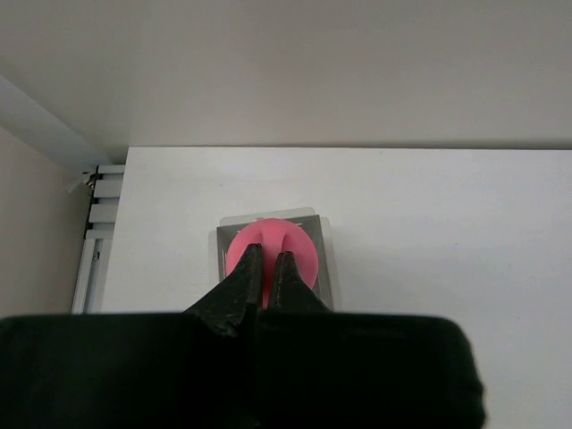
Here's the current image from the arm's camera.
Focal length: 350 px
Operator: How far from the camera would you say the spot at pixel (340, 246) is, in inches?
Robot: 13.8
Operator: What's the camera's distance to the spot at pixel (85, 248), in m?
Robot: 0.379
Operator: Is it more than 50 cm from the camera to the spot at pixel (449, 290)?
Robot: no
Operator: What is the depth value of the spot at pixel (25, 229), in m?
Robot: 0.320
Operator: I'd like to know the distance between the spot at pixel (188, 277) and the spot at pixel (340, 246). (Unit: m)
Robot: 0.154
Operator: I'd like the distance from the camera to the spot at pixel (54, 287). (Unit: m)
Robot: 0.355
